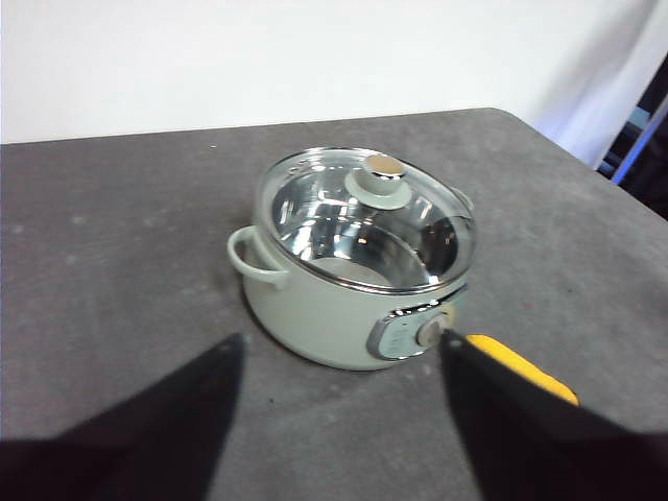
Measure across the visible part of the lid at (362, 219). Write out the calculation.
True span ≈ 22.9 cm
Edges: (259, 193), (473, 247)
Span in pixels = √((473 − 259)² + (247 − 193)²) = 221 px
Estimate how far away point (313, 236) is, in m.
0.59
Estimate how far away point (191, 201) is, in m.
0.67
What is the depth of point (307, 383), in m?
0.49
